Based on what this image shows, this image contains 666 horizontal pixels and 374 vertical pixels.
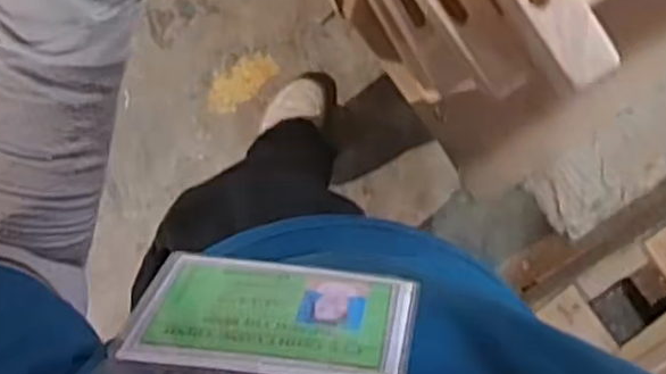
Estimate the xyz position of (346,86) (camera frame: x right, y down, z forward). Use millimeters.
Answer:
(21, -173, 1385)

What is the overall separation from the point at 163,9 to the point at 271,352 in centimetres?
117.7

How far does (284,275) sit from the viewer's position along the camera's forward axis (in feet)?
1.015

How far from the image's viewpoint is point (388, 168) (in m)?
1.402

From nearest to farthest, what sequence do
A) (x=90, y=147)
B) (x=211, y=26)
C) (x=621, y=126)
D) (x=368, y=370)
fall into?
(x=368, y=370), (x=90, y=147), (x=621, y=126), (x=211, y=26)

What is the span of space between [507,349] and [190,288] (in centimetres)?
12.7

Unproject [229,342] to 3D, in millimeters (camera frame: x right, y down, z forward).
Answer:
(-36, 53, 272)

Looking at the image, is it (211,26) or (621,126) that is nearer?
(621,126)

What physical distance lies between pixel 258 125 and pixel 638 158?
814 mm

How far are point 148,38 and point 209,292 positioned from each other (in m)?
1.146

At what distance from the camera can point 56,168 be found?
33.7 cm

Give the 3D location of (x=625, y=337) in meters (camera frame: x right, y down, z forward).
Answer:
(0.515, 0.265, 1.431)

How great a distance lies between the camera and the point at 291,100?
1.349 metres

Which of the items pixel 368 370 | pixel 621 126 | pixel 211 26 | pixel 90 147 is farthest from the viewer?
pixel 211 26

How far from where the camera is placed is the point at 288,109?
4.431 ft

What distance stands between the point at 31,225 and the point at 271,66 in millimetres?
1058

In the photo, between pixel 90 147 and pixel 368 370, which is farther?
pixel 90 147

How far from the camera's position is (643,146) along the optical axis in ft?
2.249

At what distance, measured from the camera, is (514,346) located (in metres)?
0.321

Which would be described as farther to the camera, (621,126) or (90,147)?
(621,126)

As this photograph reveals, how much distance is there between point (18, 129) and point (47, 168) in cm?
2.2

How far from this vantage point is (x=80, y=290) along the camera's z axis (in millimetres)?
408

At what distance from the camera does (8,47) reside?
0.292m
